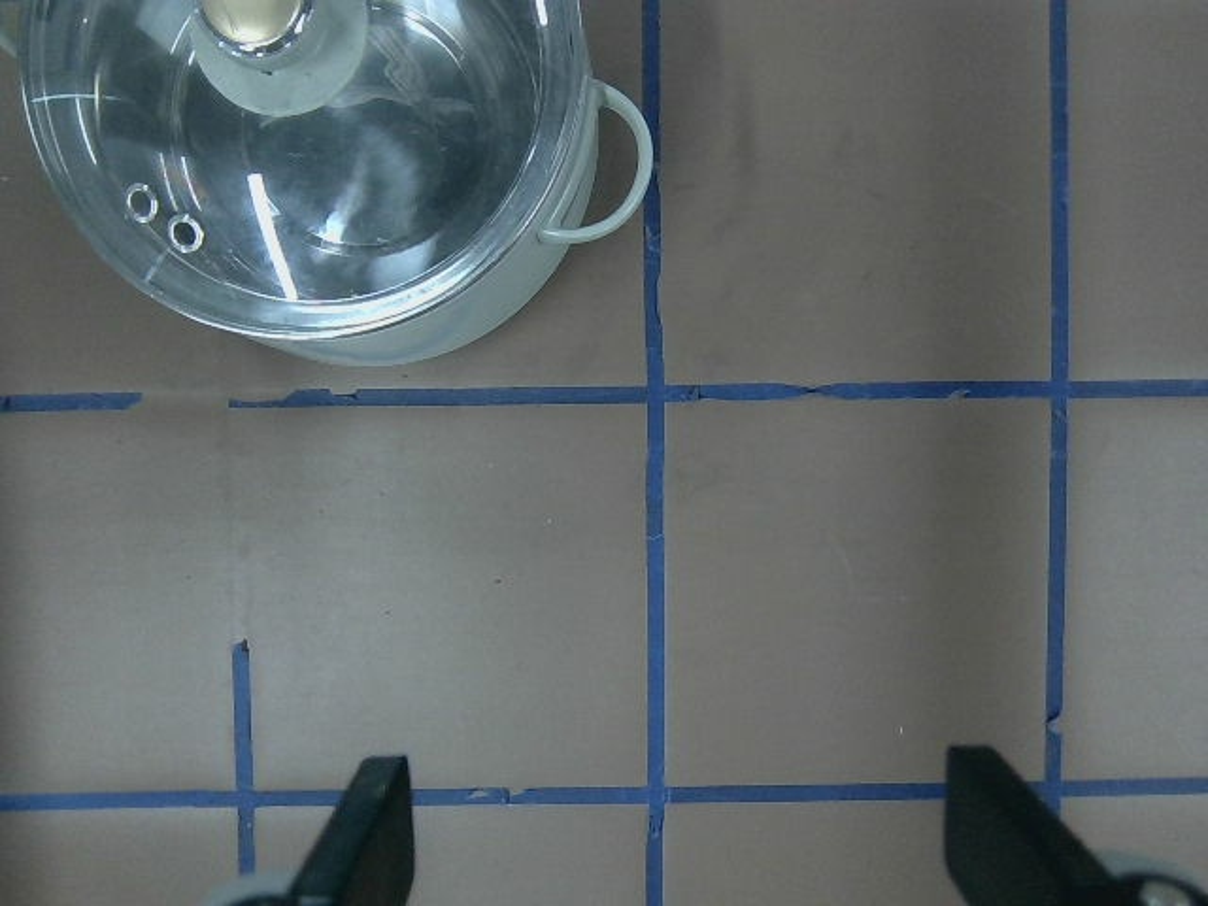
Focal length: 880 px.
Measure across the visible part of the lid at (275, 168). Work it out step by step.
Real span ~ 21.9 cm
Endpoints: (48, 168), (561, 168)
Apparent span = 561 - 48 = 513 px
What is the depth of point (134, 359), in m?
0.514
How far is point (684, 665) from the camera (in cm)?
52.0
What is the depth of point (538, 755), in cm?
52.2
